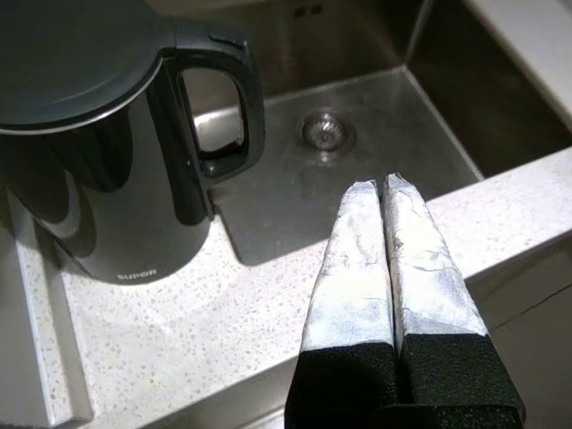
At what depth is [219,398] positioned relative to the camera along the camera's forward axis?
41.1cm

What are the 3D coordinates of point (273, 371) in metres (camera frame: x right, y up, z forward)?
(-0.010, -0.147, 0.416)

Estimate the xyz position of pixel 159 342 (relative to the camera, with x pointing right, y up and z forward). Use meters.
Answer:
(-0.111, -0.115, 0.410)

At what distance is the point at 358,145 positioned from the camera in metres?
0.809

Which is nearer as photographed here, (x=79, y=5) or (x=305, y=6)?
(x=79, y=5)

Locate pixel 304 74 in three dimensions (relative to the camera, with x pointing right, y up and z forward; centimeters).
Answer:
(3.8, 25.7, 81.5)

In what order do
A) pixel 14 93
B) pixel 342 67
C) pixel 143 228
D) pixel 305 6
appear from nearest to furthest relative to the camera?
1. pixel 14 93
2. pixel 143 228
3. pixel 305 6
4. pixel 342 67

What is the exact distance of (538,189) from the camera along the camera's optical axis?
517 millimetres

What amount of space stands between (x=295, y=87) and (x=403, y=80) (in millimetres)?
228

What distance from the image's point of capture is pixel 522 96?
0.634m

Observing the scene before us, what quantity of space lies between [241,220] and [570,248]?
520mm

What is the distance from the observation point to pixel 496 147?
0.721 meters

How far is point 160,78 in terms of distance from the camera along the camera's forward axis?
0.271 meters

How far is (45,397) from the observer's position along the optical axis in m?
0.342

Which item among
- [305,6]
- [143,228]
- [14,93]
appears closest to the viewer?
[14,93]

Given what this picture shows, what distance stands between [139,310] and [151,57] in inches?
9.67

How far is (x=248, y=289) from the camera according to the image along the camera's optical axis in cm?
44.1

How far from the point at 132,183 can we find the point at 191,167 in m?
0.059

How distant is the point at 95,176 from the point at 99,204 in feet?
0.103

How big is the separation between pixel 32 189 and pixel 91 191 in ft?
0.108

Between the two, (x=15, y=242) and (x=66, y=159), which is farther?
(x=15, y=242)

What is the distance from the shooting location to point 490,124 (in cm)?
71.6
